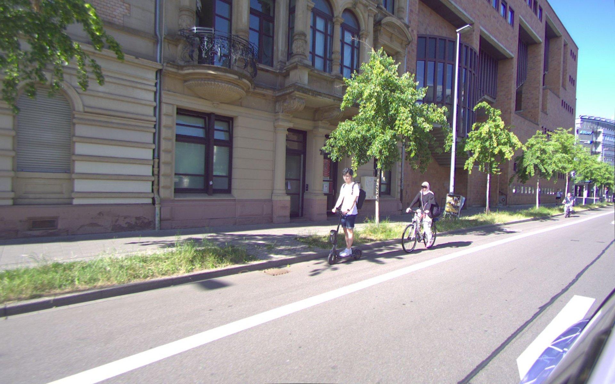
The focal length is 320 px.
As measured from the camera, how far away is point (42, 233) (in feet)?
24.1

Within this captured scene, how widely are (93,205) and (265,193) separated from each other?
5082mm

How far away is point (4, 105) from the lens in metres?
6.97

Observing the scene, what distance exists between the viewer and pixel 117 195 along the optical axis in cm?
841

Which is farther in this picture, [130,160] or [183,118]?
[183,118]

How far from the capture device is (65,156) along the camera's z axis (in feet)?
26.3

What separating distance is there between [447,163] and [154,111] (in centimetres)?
1884

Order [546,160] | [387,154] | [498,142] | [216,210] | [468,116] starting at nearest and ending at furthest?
1. [387,154]
2. [216,210]
3. [498,142]
4. [468,116]
5. [546,160]

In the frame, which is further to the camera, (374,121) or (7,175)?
(374,121)

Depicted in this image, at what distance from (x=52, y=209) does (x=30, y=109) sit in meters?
2.35

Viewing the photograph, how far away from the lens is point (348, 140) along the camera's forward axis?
9851mm

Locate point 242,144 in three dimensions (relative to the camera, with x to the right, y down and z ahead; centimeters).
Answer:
(-203, -142, 1057)

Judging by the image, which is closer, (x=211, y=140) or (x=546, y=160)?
(x=211, y=140)

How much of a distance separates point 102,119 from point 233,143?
3.82 metres

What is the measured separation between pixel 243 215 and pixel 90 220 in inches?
167

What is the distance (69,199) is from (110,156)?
1370 millimetres

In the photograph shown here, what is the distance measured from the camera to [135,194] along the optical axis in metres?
8.69

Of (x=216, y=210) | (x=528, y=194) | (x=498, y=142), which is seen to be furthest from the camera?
(x=528, y=194)

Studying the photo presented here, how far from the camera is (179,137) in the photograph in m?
9.64

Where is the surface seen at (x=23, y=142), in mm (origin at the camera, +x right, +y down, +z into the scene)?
(-6604, -1047, 7491)

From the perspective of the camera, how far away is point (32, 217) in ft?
23.9

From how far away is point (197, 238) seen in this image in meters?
8.10

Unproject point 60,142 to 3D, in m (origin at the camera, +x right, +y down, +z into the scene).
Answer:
(-6.07, -1.10, 7.92)
